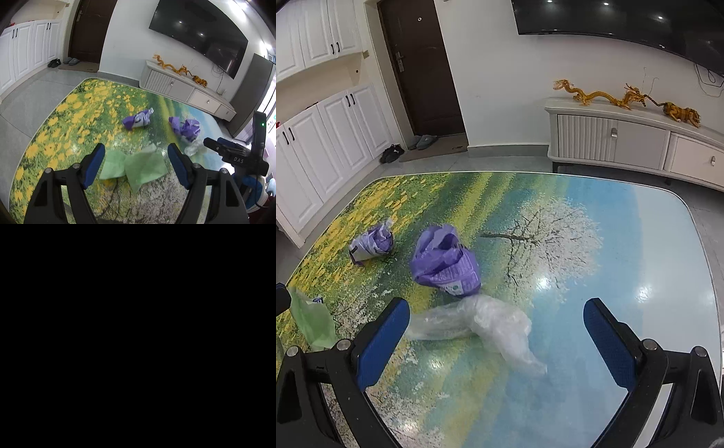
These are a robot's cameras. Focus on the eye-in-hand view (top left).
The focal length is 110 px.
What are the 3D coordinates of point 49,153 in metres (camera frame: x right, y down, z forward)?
(-0.153, 0.066, 0.129)

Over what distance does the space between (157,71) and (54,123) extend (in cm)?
106.1

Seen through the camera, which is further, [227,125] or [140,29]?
[227,125]

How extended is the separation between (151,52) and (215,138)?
1.229 meters

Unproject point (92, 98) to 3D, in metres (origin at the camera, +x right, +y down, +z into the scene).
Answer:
(-0.121, -0.048, 0.271)

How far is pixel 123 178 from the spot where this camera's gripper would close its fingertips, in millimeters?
70

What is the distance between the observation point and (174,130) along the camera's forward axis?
25.2 cm

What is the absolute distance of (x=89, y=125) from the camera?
205 millimetres

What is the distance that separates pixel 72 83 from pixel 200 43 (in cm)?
172.9

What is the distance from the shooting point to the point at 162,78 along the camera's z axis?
107.9 centimetres

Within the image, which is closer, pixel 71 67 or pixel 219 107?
pixel 219 107

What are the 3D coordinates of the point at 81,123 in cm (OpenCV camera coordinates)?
(-11.6, 1.6, 20.1)

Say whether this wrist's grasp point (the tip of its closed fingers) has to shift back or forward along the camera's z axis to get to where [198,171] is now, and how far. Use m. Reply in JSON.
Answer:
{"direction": "back", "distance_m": 0.067}

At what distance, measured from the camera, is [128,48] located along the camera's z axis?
1134 mm

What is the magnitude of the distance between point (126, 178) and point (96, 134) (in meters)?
0.100

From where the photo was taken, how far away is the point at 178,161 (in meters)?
0.084

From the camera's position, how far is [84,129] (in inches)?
7.66

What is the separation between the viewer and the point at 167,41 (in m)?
1.034

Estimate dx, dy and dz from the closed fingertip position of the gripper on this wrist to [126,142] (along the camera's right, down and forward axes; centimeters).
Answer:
(-2.0, 1.7, 7.2)

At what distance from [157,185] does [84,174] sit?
140 millimetres

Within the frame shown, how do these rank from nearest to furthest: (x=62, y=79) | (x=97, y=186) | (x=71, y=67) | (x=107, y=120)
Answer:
(x=97, y=186)
(x=107, y=120)
(x=62, y=79)
(x=71, y=67)

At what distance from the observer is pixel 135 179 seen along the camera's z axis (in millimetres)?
127

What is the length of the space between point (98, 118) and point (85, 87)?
14.3 cm

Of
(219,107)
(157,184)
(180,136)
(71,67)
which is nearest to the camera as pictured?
(157,184)

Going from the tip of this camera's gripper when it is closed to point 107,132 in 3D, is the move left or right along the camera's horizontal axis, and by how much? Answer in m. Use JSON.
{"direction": "left", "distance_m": 0.058}

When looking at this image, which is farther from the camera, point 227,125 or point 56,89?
point 227,125

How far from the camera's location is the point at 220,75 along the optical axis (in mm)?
1219
